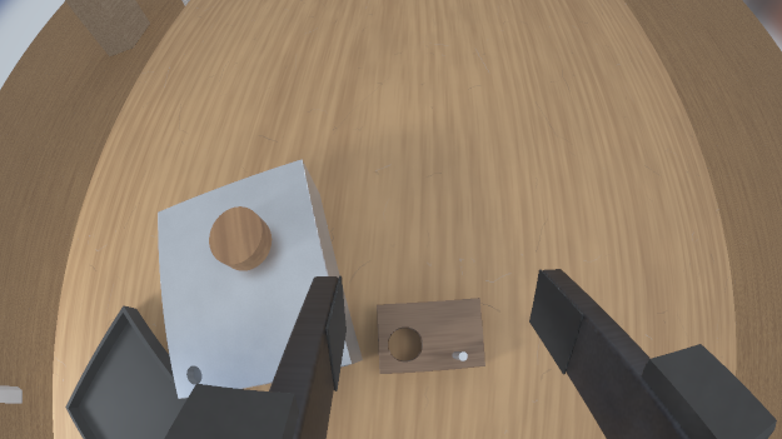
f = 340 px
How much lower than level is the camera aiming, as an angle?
68°
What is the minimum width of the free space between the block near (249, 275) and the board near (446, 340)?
0.5 inches
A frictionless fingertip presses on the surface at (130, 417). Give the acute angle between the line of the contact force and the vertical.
0°
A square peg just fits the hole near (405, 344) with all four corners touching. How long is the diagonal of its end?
0.9 inches
